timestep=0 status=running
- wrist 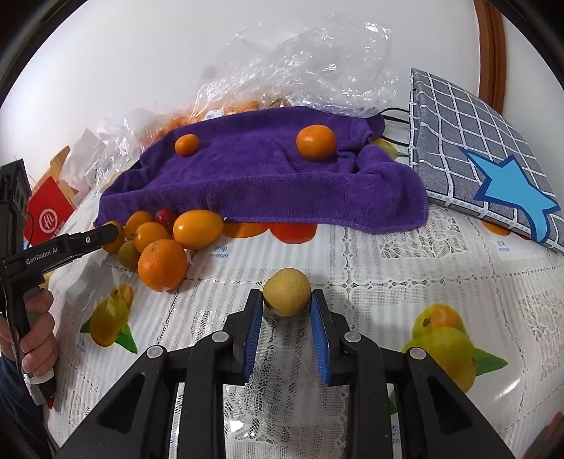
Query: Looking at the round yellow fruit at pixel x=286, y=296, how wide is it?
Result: 2.6 centimeters
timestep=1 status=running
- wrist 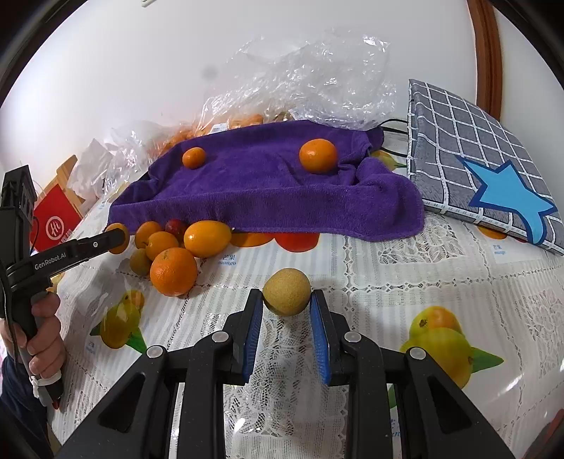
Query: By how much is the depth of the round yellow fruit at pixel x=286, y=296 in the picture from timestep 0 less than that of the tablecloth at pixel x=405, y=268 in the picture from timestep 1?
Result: 3.4 centimeters
